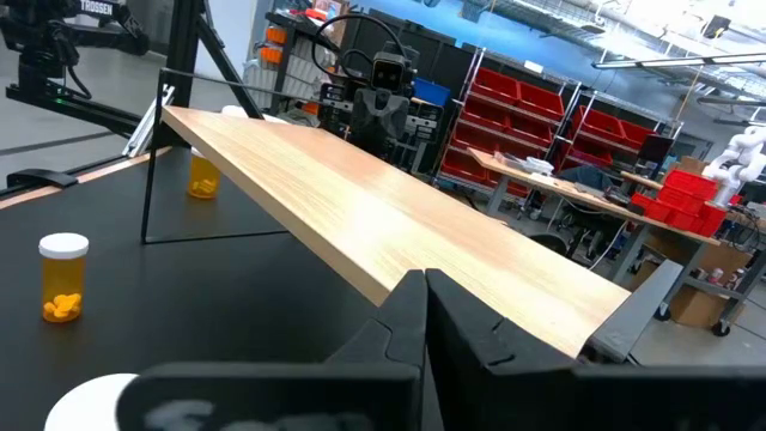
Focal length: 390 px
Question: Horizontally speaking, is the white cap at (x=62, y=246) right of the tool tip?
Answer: no

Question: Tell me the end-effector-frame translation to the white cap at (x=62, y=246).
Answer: left: 23.3 centimetres; down: 5.6 centimetres; forward: 14.6 centimetres

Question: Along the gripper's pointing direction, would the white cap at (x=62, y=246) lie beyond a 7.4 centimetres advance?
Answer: yes

